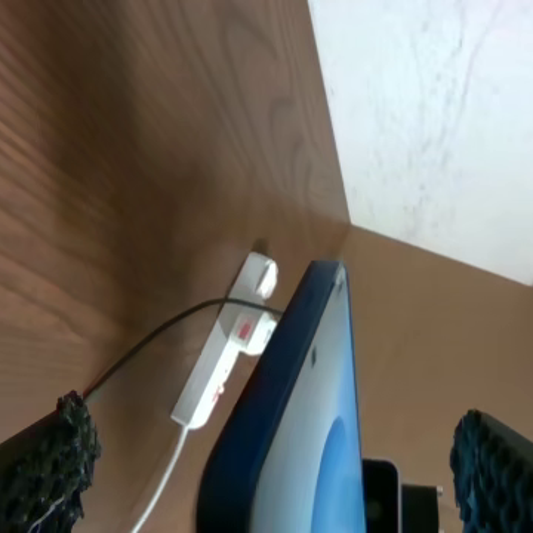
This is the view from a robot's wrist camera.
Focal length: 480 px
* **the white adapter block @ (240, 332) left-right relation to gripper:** left
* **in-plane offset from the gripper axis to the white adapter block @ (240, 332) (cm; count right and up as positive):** [-3.8, -21.9]
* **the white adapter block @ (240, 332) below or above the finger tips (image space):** above
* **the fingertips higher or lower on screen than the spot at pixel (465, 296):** lower
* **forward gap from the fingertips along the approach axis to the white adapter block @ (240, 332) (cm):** 36.4
